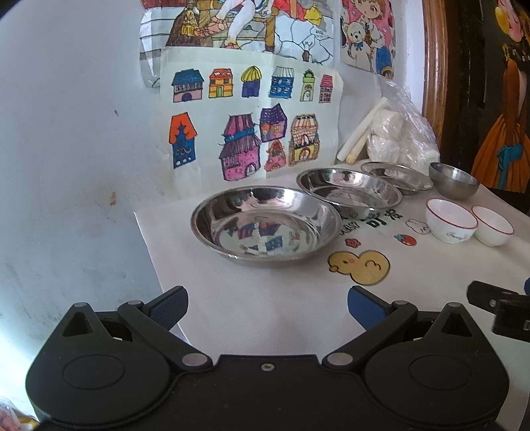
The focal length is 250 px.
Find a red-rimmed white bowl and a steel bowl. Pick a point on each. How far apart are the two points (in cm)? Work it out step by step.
Red-rimmed white bowl: at (446, 228), depth ≈ 26.4 cm
Steel bowl: at (258, 225), depth ≈ 30.8 cm
Gap across the image ≈ 24.6 cm
Depth gap = 30.8 - 26.4 = 4.4 cm
Total distance = √(gap across the image² + depth gap²) = √(24.6² + 4.4²) = 25.0 cm
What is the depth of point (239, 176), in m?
0.427
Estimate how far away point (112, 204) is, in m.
0.314
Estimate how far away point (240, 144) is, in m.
0.400
